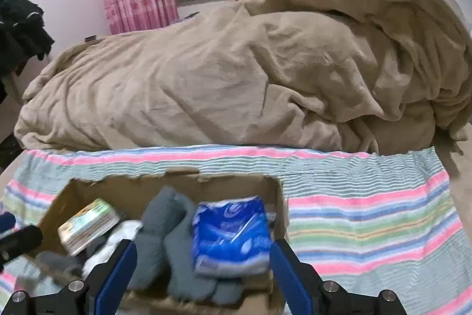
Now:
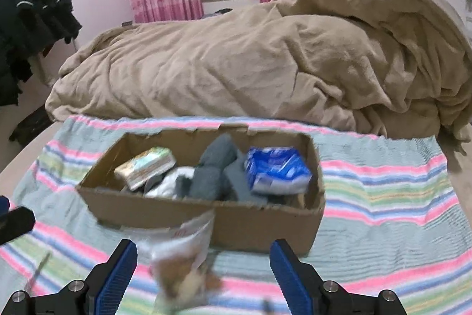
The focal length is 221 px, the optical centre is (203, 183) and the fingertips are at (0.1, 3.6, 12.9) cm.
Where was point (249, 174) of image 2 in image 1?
[192, 250]
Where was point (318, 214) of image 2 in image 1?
out of view
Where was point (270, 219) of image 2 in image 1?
out of view
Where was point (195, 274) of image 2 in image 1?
out of view
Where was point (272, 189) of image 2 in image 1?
[221, 272]
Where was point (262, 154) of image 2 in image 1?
[213, 213]
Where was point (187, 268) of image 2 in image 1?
out of view
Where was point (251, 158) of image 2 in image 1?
[197, 223]
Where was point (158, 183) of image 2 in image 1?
[102, 245]
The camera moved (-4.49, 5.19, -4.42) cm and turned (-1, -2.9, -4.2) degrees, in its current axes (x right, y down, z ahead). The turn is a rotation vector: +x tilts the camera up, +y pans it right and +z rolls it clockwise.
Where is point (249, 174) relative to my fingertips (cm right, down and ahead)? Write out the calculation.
In image 1: (192, 250)
Lens distortion: small
Without the rotation = (192, 250) rotated by (1, 2.9, 4.2) degrees = (199, 245)
Parallax in y = 245 − 174 = 71 px
Pixels from centre = 245 − 183 = 62 px
Depth = (focal length × move down − pixels from centre × move ahead) ÷ parallax = (221 × 5.19 − 62 × (-4.42)) ÷ 71 = (1146.99 − (-274.04)) ÷ 71 = 1421.03 ÷ 71 = 20.0 cm
Right of the camera = (x − centre x) × depth ÷ focal length = (249 − 203) × 20.0 ÷ 221 = 4.2 cm
Down from the camera = (y − centre y) × depth ÷ focal length = (174 − 183) × 20.0 ÷ 221 = -0.8 cm
Offset = (right, down, depth) − fingertips = (4.2, -0.8, 20.0) − (0.1, 3.6, 12.9) = (4.1, -4.4, 7.1) cm
Would the fingertips close on that exact spot? no
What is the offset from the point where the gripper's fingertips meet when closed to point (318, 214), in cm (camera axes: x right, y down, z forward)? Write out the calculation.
In image 1: out of view, so can't triangulate
Depth ≈ 14.5 cm
Right of the camera ≈ 8.4 cm
Down from the camera ≈ 2.3 cm
Offset = (right, down, depth) − fingertips = (8.4, 2.3, 14.5) − (0.1, 3.6, 12.9) = (8.3, -1.3, 1.6) cm
Would the fingertips close on that exact spot? no
